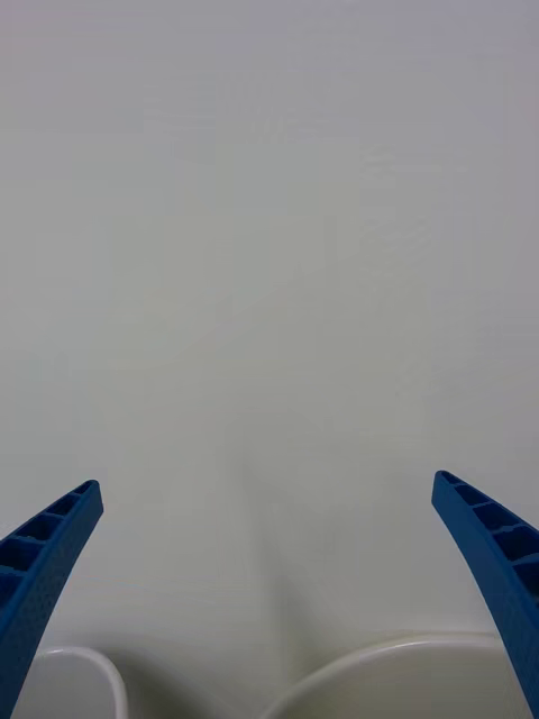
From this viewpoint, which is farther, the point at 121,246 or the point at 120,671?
the point at 120,671

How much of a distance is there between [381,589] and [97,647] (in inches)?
8.04

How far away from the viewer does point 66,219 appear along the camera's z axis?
0.826 feet

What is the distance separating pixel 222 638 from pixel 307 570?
73 millimetres

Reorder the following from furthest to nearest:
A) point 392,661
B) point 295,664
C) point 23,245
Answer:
point 23,245 > point 295,664 > point 392,661

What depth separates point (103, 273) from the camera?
0.248 m

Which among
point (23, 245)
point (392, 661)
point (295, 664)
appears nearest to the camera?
point (392, 661)

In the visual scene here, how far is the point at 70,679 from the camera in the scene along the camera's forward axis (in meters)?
0.277

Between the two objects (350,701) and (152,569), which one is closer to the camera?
(350,701)

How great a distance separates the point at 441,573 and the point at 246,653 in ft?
0.404

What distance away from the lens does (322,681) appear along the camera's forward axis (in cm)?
20.9

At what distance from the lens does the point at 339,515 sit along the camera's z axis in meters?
0.220

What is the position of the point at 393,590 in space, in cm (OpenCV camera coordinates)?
(6.2, 11.3, 21.5)

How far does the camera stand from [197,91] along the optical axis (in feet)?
0.717

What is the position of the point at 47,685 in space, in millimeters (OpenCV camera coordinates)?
(-142, 210, 282)

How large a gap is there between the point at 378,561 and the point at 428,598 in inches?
1.09

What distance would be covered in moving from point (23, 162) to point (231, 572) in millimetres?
267

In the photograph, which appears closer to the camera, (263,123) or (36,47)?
(263,123)

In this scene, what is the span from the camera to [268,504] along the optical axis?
232 millimetres

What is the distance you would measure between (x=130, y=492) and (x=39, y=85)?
0.240 meters

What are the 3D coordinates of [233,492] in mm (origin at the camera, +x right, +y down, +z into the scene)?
(-19, 71, 238)

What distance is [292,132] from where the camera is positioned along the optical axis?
20.5cm

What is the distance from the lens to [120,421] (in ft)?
0.842
